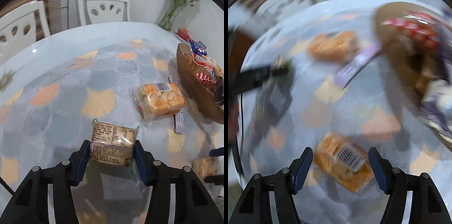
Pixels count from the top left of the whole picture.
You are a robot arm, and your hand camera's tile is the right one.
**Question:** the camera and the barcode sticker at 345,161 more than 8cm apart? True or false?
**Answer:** True

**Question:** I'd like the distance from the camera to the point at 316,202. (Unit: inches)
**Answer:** 5.2in

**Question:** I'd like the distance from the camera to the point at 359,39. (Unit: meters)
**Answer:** 0.156m

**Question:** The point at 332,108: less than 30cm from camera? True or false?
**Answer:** True

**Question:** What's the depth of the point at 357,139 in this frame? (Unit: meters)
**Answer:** 0.135m

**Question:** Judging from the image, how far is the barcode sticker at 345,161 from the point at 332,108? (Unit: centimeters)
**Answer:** 7.4cm

